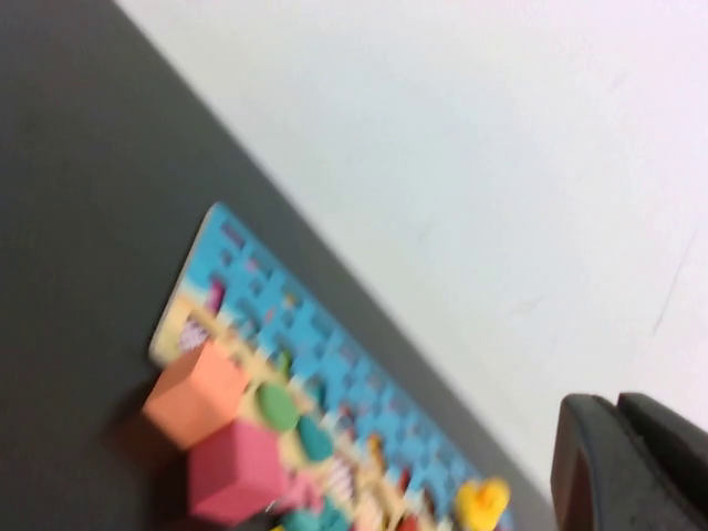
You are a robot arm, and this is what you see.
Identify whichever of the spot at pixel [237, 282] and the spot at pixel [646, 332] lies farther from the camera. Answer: the spot at pixel [646, 332]
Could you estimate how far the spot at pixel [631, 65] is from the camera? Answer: 56.9 centimeters
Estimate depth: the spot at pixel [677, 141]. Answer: 59.5 centimeters
